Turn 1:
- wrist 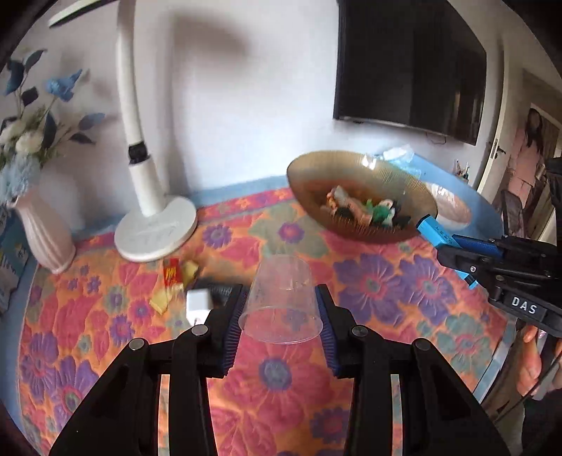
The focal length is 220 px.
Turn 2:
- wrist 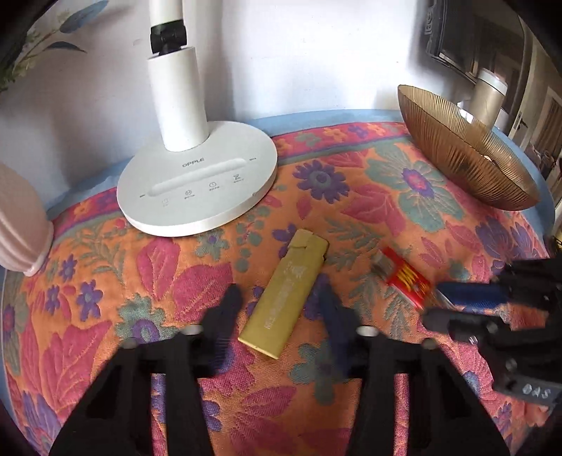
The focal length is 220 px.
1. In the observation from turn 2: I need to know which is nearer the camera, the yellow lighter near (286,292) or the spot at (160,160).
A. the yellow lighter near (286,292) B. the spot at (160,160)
A.
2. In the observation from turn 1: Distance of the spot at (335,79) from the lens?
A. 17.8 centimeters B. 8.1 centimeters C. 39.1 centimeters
C.
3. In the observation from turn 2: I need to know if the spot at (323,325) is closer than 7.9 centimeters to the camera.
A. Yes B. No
B.
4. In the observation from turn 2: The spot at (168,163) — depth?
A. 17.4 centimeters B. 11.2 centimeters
A.
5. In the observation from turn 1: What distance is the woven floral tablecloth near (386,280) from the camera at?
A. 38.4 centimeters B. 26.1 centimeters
B.
